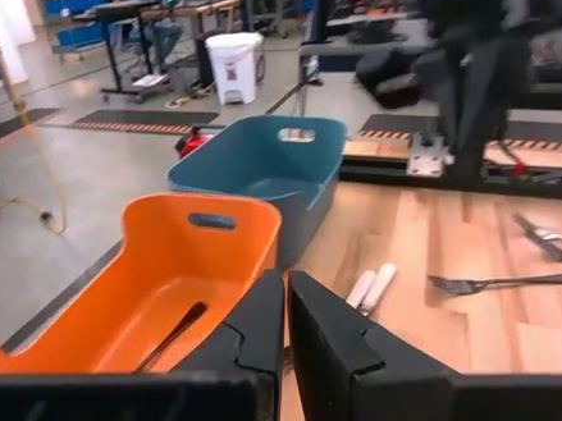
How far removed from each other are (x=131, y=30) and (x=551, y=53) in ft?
16.772

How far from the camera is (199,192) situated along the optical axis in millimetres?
481

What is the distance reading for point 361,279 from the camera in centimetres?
49.6

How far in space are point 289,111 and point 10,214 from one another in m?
2.362

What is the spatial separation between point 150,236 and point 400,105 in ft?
0.990

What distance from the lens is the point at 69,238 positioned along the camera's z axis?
2169mm

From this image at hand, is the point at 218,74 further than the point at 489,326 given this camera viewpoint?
Yes

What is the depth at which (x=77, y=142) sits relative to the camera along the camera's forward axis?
3.413 metres

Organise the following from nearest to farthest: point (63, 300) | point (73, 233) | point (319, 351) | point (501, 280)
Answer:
point (319, 351)
point (501, 280)
point (63, 300)
point (73, 233)

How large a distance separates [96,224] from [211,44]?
88.82 inches

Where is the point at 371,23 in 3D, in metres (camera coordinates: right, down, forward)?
(0.241, -0.501, 1.136)

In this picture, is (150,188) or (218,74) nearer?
(150,188)

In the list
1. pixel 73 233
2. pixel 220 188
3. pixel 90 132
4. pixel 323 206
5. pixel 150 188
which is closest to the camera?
pixel 323 206

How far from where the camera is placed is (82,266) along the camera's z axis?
1.949m

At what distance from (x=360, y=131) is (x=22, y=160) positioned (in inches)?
104.63

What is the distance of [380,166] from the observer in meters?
0.747

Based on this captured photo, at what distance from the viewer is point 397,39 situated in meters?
1.051

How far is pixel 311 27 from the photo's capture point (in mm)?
1076

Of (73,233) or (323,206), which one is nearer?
(323,206)

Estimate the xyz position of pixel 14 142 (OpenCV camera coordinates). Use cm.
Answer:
(-236.1, -60.3, 347.3)

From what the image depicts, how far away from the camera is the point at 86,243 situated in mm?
2114

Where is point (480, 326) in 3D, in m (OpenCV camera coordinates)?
(0.203, 0.119, 0.438)

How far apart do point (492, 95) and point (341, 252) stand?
29.0 cm
